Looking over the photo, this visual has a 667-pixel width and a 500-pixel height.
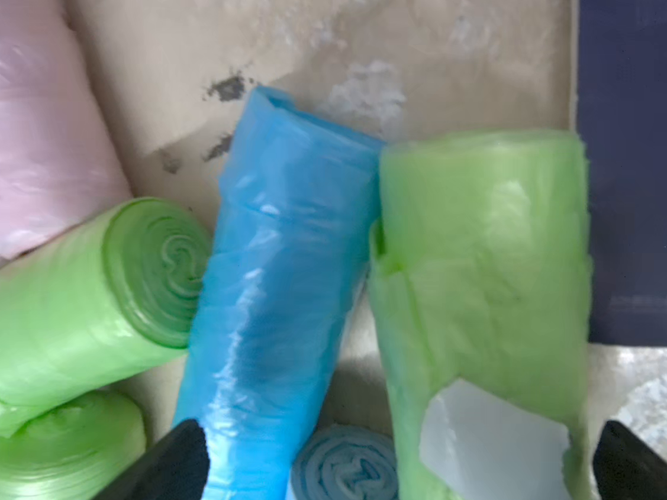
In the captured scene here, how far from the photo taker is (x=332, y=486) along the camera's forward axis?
131 mm

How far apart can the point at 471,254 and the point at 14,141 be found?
5.98 inches

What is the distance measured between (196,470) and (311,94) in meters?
0.111

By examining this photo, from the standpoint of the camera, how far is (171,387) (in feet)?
0.631

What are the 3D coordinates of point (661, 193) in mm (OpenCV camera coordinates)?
(89, -14, 95)

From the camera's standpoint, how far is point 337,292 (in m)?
0.124

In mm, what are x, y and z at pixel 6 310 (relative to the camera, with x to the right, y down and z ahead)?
(-105, 18, 152)

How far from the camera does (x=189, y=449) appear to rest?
0.099 meters

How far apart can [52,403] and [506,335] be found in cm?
16.2

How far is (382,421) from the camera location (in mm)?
153

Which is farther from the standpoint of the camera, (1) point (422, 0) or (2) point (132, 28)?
(2) point (132, 28)

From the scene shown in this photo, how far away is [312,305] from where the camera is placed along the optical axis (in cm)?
12.3

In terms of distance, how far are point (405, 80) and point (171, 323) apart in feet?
0.340

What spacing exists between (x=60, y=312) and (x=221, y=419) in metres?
0.058

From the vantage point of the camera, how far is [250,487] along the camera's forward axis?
13.6 cm

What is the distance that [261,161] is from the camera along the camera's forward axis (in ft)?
0.372

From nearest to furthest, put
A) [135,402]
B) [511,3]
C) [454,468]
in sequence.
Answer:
1. [454,468]
2. [511,3]
3. [135,402]

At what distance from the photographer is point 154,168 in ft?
0.562

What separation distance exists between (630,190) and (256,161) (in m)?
0.104

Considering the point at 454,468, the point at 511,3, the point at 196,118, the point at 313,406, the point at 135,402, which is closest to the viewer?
the point at 454,468

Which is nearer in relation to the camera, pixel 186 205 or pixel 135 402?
pixel 186 205

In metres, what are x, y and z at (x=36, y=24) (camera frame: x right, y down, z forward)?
(-0.101, -0.074, 0.154)
